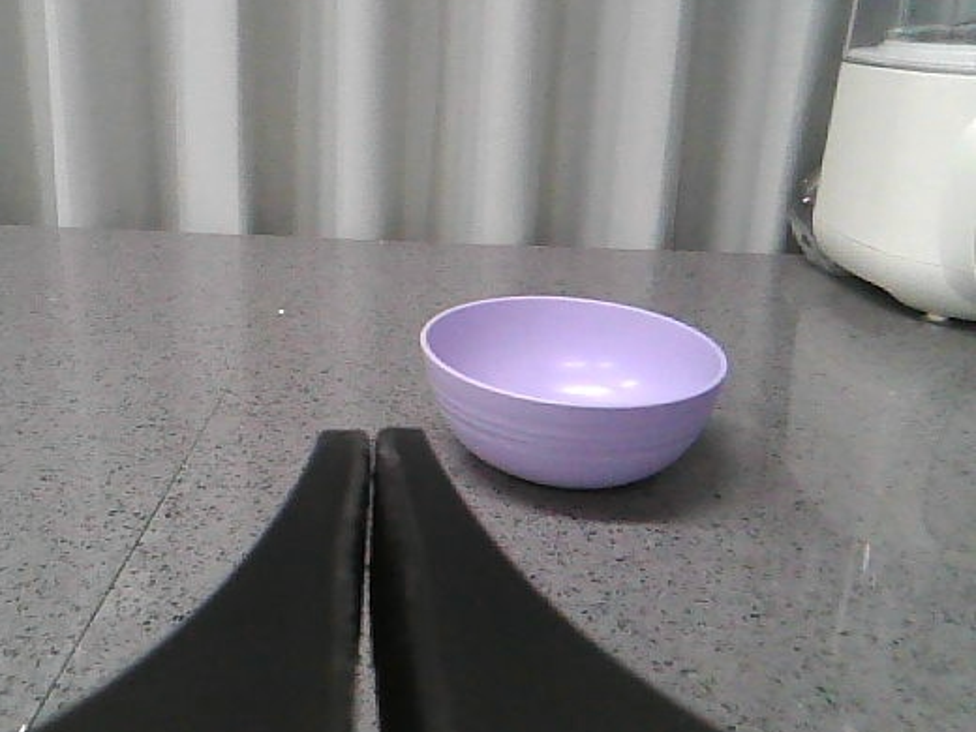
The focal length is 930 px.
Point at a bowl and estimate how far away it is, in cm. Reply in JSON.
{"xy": [518, 378], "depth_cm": 47.2}
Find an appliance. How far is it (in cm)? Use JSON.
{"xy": [894, 211], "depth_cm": 63.3}
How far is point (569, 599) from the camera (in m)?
0.34
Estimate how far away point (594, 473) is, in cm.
38.0
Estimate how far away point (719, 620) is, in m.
0.33
